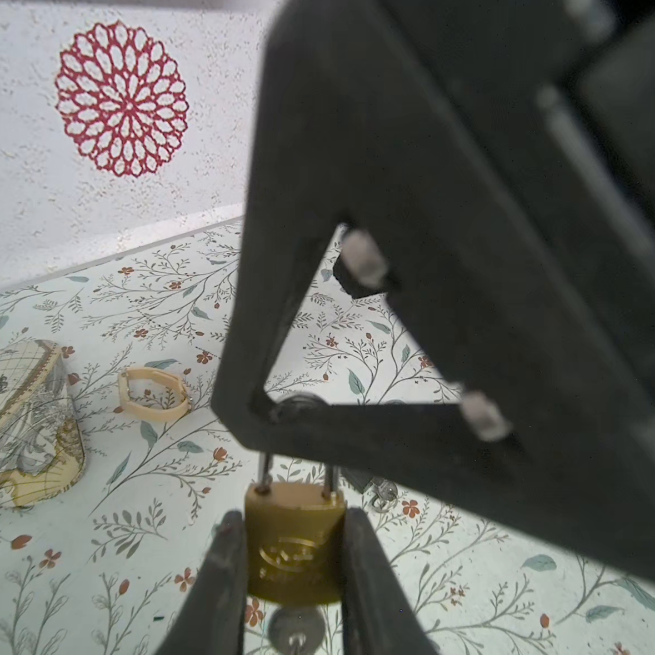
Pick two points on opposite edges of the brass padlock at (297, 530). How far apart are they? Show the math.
Real size: about 2.2 cm
Edge pixels: (246, 527), (341, 533)
Apparent size = sqrt((341 - 246)^2 + (533 - 527)^2) = 95 px
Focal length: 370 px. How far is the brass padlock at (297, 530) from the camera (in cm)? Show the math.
Distance = focal length * real size / apparent size = 370 * 2.2 / 95 = 8.6 cm
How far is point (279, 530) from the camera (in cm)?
8.6
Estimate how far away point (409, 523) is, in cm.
28.7
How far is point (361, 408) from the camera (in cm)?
7.3
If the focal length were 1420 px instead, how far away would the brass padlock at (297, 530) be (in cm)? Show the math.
Distance = focal length * real size / apparent size = 1420 * 2.2 / 95 = 32.9 cm
